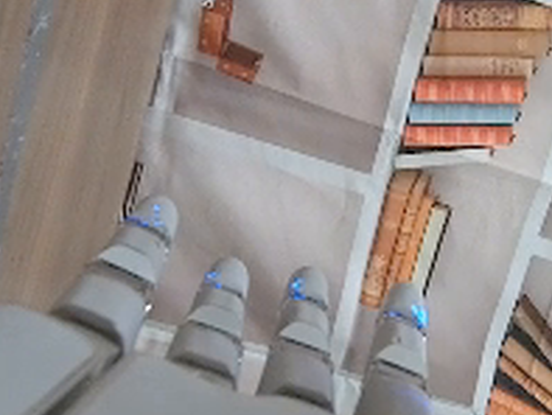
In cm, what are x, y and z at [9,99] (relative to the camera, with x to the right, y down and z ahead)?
(-11.2, -4.1, 28.4)

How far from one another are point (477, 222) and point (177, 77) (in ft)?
0.976

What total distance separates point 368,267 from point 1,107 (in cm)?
37.7

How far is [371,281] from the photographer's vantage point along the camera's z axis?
0.585 m

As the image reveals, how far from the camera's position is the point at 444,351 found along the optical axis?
23.58 inches

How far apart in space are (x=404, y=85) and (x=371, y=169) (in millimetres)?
75

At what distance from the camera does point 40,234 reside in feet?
1.220

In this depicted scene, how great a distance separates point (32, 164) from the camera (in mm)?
331

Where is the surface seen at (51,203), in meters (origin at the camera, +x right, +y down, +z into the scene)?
(-0.128, -0.001, 0.376)

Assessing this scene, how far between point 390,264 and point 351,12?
21.3 cm

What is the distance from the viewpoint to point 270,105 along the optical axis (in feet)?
1.824

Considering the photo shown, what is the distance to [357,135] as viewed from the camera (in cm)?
56.0

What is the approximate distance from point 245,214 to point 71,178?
203mm

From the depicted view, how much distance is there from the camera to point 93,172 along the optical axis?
44.3 centimetres

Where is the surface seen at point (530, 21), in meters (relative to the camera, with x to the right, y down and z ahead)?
(0.225, -0.149, 0.537)

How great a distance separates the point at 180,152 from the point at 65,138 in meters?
0.200

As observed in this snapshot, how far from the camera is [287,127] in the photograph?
22.02 inches

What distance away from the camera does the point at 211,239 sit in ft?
1.896
